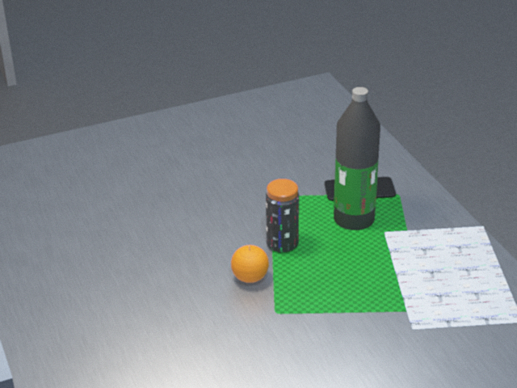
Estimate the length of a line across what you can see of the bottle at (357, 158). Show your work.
True size ≈ 8.6 cm
Edge pixels: (335, 158), (378, 159)
Size in the image = √((378 − 335)² + (159 − 158)²) = 43 px
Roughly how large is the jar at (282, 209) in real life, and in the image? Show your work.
True size ≈ 15.3 cm
Edge pixels: (282, 179), (282, 252)
Size in the image = 252 − 179 = 73 px
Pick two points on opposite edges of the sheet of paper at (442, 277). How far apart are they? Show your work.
True size ≈ 21.0 cm
Edge pixels: (398, 280), (503, 274)
Size in the image = √((503 − 398)² + (280 − 274)²) = 105 px
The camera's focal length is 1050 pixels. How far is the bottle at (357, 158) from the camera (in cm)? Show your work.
Distance = focal length × true size ÷ size in the image = 1050 × 8.6 ÷ 43 = 210.0 cm
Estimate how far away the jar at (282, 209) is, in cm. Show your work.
Distance = focal length × true size ÷ size in the image = 1050 × 15.3 ÷ 73 = 220.1 cm
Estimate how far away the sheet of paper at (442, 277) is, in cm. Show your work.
Distance = focal length × true size ÷ size in the image = 1050 × 21.0 ÷ 105 = 210.0 cm
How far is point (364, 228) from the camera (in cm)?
220.9
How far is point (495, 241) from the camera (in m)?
2.171
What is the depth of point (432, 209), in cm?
226.3
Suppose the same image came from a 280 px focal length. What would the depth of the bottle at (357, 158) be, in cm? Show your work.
Distance = focal length × true size ÷ size in the image = 280 × 8.6 ÷ 43 = 56.0 cm
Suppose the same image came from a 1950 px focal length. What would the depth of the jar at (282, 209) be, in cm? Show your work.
Distance = focal length × true size ÷ size in the image = 1950 × 15.3 ÷ 73 = 408.7 cm
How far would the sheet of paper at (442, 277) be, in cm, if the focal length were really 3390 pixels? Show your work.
Distance = focal length × true size ÷ size in the image = 3390 × 21.0 ÷ 105 = 678.0 cm
